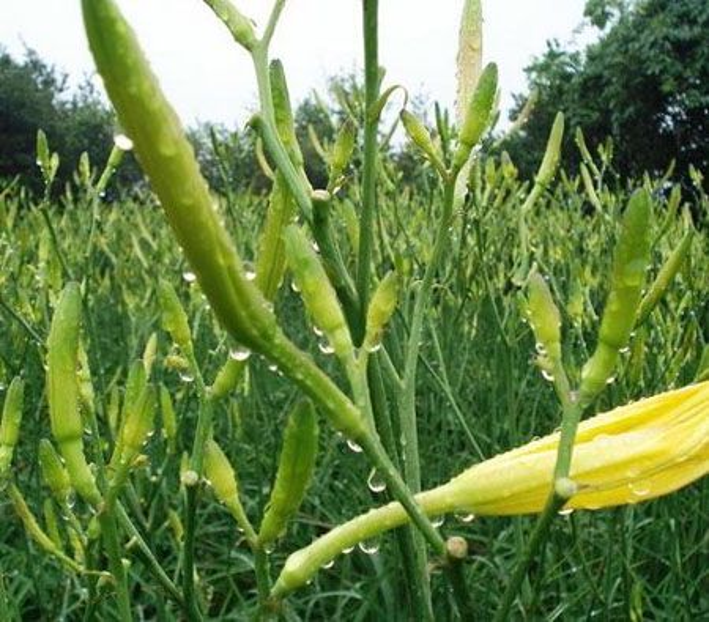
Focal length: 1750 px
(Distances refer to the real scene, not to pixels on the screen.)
Now find how far pixel [596, 485] is from pixel [539, 496]. -> ~0.017 m
distance from camera to the plant stem at [547, 510]? -> ~0.489 m
If I'm looking through this camera, how far away is pixel [248, 295]? -> ~0.432 m
